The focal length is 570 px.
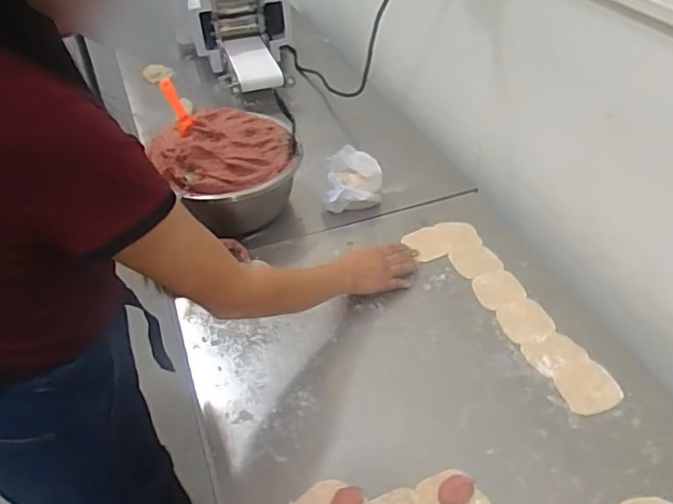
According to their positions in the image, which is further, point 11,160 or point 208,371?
point 208,371

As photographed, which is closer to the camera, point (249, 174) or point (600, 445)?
point (600, 445)

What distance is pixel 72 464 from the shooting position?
71.5cm

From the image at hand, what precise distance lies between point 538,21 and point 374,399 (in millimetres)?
687

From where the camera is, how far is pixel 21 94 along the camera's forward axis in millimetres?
514

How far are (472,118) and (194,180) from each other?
61.6cm

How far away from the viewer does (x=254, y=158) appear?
104.4 cm

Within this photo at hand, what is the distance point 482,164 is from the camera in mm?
1222

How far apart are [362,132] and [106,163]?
916mm

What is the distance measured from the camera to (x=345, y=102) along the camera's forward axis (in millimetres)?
1424

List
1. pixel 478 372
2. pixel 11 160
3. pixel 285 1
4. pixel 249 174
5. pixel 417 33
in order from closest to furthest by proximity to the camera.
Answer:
pixel 11 160, pixel 478 372, pixel 249 174, pixel 417 33, pixel 285 1

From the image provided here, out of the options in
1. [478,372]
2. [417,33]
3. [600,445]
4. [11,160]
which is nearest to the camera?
[11,160]

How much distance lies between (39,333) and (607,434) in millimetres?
706

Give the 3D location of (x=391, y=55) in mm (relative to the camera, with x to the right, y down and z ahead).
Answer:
(133, -475, 1368)

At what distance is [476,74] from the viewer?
1.19 meters

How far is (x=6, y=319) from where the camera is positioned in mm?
600

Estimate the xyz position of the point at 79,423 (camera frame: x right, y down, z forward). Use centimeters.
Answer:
(-31.9, 21.2, 70.1)

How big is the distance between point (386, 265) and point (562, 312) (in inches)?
12.88

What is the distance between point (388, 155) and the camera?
1.35 m

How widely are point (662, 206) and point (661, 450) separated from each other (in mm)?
337

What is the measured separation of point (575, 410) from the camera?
2.525 ft

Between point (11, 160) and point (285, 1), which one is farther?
point (285, 1)

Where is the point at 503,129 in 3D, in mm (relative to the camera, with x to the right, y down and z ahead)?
(340, -250, 1156)
